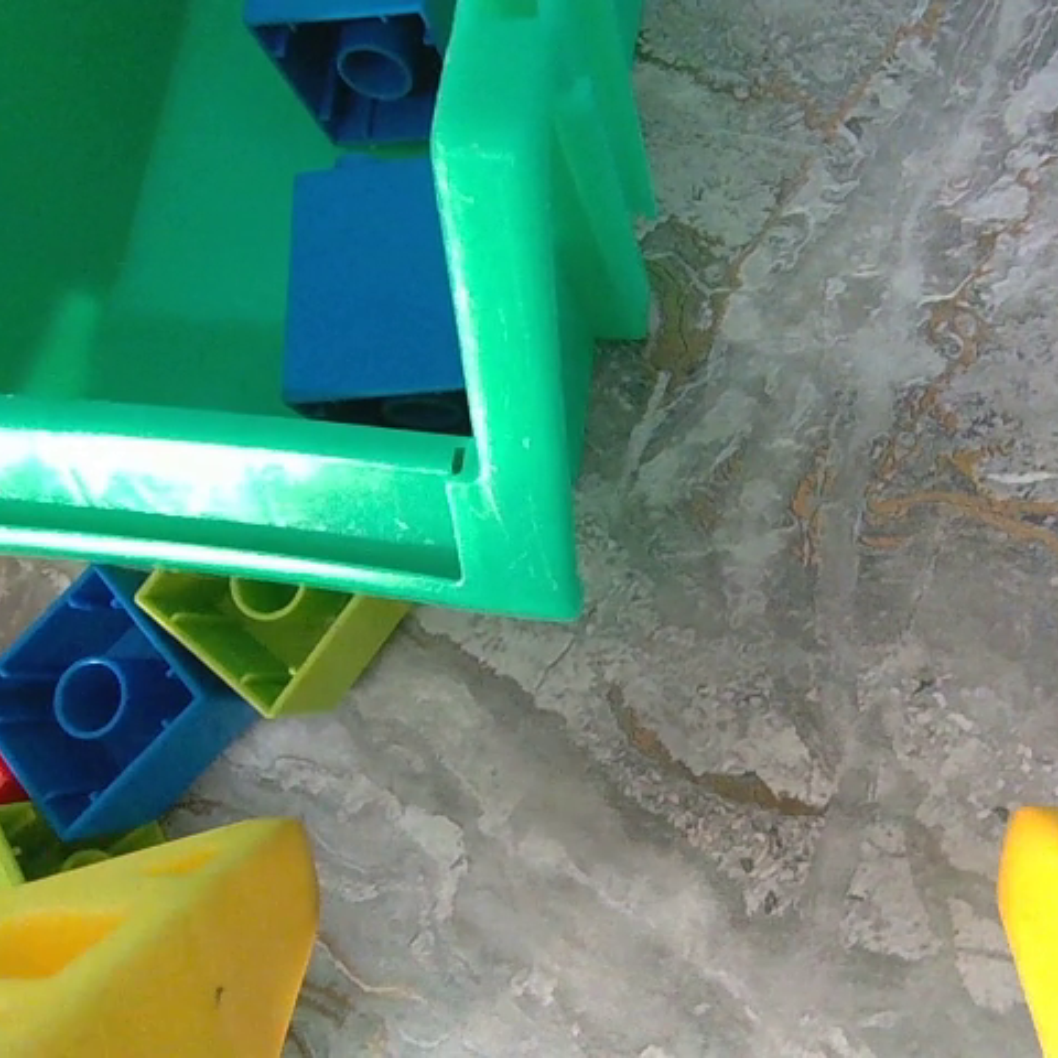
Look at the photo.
If this photo were turned upside down, would the blue brick at [104, 717] show up to the left or right of the lime green lego at [285, 644]? right
To bring the blue brick at [104, 717] horizontally closer to the lime green lego at [285, 644], is moving it rightward in the image the wrong way? no
Would the test x < width / 2 evaluate to true for the green bin at [128, 144]? yes
